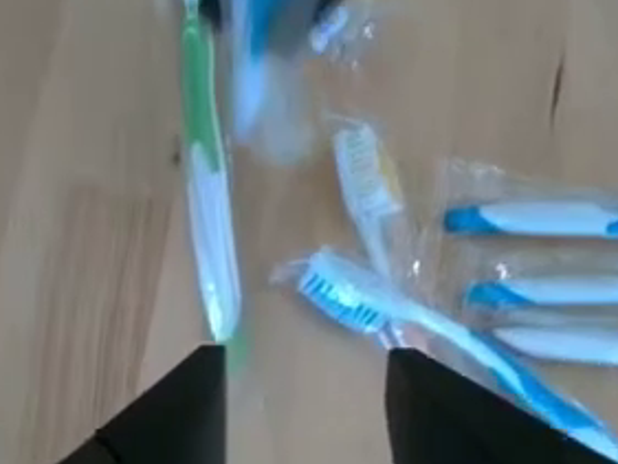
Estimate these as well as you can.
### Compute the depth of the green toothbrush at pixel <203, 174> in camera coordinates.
roughly 220 mm

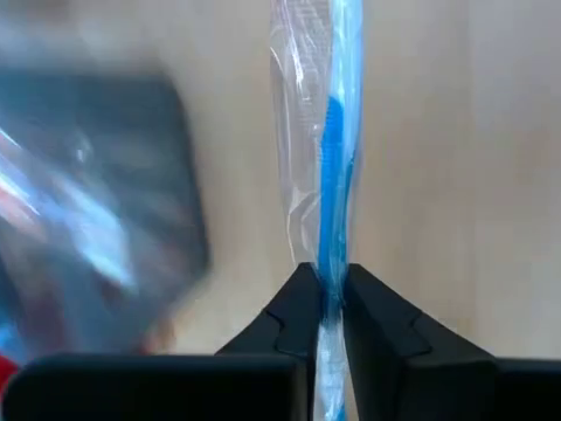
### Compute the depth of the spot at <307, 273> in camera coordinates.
roughly 96 mm

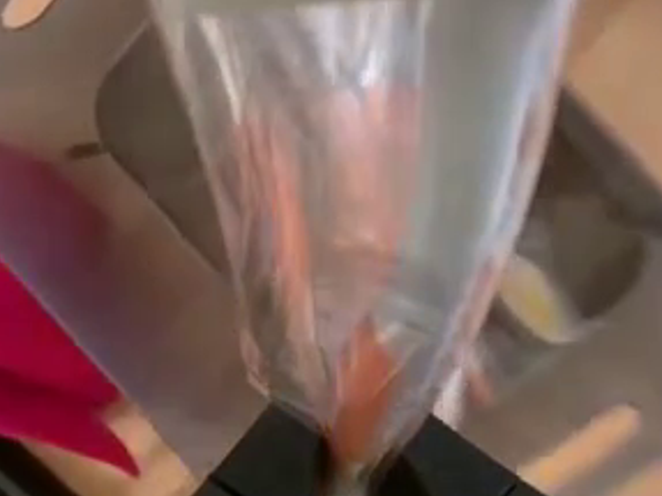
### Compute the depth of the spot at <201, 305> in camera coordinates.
roughly 280 mm

